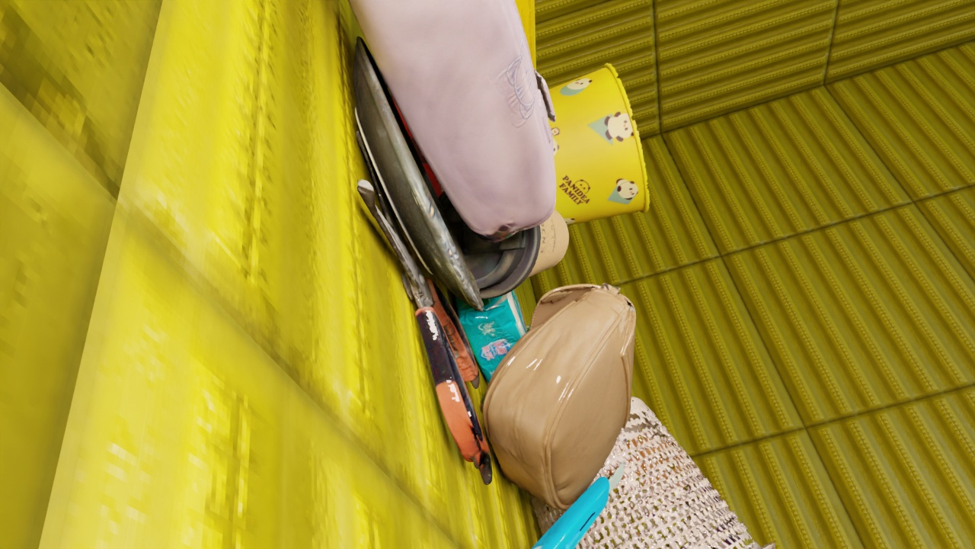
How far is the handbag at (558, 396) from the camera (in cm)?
57.7
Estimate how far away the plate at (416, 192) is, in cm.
43.0
